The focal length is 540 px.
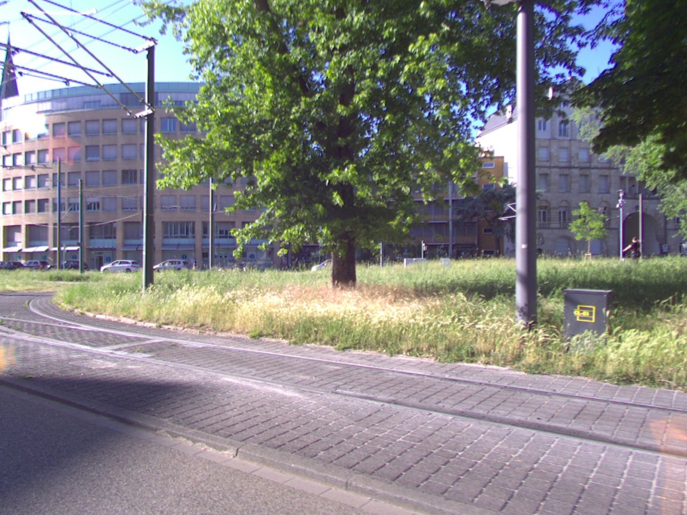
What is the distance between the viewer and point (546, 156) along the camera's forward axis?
7490 centimetres

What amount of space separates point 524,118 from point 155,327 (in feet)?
26.2

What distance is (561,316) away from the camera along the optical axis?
27.5 ft

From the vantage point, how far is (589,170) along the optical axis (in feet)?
250

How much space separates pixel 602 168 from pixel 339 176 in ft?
249

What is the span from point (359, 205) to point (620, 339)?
663 centimetres

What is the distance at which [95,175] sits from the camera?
239 ft

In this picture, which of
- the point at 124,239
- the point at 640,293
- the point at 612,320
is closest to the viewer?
the point at 612,320

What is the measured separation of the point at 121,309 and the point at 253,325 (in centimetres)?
483

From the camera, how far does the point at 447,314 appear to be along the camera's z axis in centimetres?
931

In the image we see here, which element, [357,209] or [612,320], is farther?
[357,209]

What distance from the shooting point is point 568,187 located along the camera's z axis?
7566 centimetres

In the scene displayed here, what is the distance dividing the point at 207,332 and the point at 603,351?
659cm

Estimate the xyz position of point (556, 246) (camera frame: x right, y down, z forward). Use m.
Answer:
(28.22, -1.47, 75.42)

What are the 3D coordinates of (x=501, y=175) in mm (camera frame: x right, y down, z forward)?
(2769, -1413, 9849)

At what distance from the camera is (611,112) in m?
10.9

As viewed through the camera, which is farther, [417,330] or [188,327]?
[188,327]

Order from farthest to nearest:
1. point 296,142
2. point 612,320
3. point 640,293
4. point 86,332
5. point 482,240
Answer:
point 482,240
point 296,142
point 640,293
point 86,332
point 612,320

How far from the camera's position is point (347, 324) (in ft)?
30.1

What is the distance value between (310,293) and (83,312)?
6201mm

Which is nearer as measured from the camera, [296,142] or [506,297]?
[506,297]

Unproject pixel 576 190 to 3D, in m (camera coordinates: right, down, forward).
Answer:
(30.96, -8.70, 75.71)

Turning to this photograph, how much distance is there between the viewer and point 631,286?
12327 millimetres
